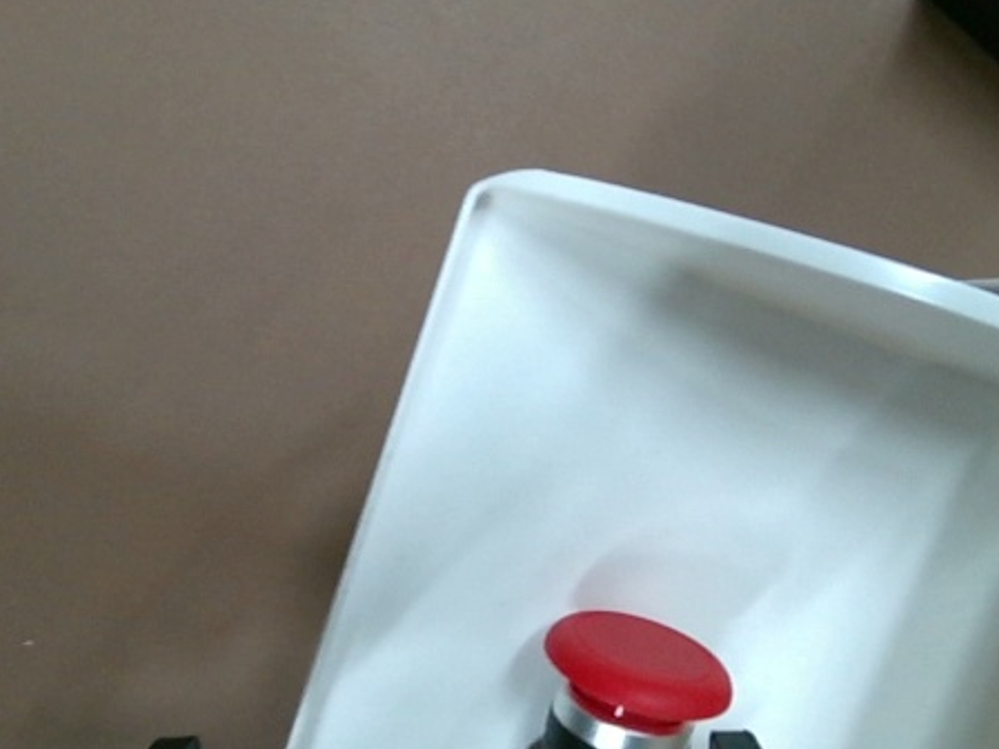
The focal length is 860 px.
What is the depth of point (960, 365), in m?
0.175
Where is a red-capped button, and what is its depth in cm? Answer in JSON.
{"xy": [632, 667], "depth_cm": 16.4}
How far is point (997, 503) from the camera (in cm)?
18.1
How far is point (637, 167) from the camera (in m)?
0.323
